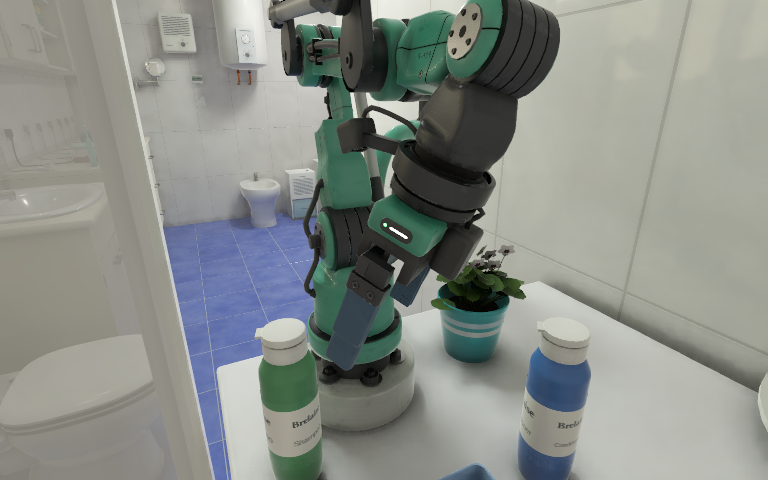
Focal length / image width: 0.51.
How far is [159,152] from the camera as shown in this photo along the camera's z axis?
3.65m

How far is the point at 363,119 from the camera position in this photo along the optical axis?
0.25m

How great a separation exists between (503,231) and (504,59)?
2.505 ft

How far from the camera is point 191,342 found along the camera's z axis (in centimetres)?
206.1

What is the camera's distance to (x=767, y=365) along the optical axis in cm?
50.1

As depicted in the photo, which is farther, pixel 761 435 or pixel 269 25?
pixel 269 25

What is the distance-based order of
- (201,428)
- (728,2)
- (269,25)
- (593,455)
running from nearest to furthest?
(593,455) < (728,2) < (201,428) < (269,25)

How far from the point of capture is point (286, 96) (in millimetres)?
3985

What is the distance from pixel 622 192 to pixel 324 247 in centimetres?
50.5

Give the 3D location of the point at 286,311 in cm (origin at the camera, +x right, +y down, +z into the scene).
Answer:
(-57.6, 42.2, 235.0)

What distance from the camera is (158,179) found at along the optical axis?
12.192 feet

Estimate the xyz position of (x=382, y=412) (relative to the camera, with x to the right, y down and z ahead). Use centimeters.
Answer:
(-0.2, 19.1, 44.0)

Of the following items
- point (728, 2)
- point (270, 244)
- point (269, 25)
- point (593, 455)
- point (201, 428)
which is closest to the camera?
point (593, 455)

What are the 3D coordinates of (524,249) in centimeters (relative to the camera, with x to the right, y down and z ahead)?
(30.0, 2.0, 85.0)

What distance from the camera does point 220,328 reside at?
2.18 meters

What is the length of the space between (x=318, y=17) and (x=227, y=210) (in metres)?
2.11

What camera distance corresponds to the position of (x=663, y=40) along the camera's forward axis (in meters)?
0.55

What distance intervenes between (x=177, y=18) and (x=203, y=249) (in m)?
1.94

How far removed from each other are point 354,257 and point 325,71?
0.18m

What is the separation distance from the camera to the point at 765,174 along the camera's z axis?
474 mm

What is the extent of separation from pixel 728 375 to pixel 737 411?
99 mm

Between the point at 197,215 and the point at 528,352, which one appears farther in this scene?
the point at 197,215
